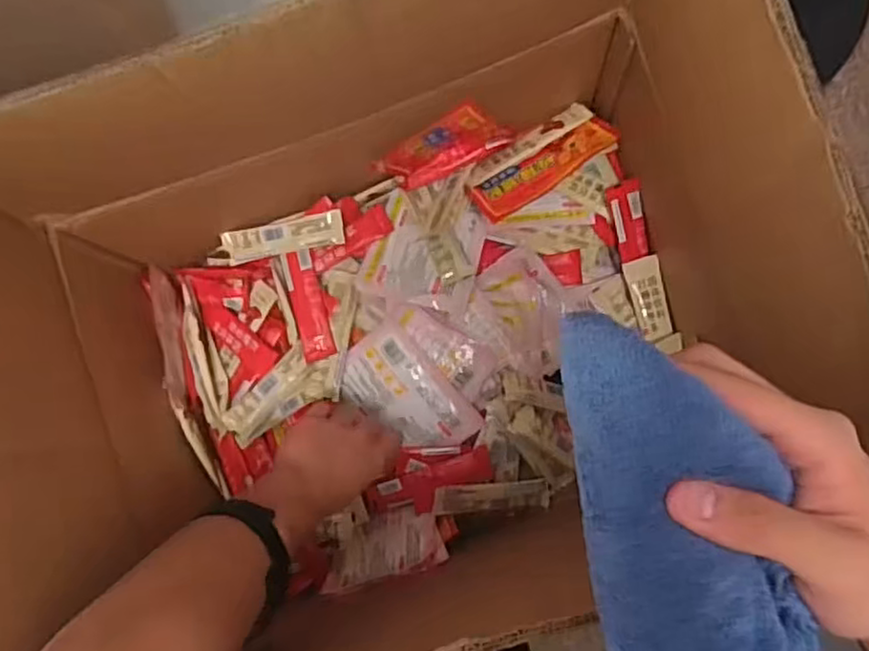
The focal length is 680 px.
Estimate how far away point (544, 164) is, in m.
0.656
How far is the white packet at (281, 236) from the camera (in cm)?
71.8
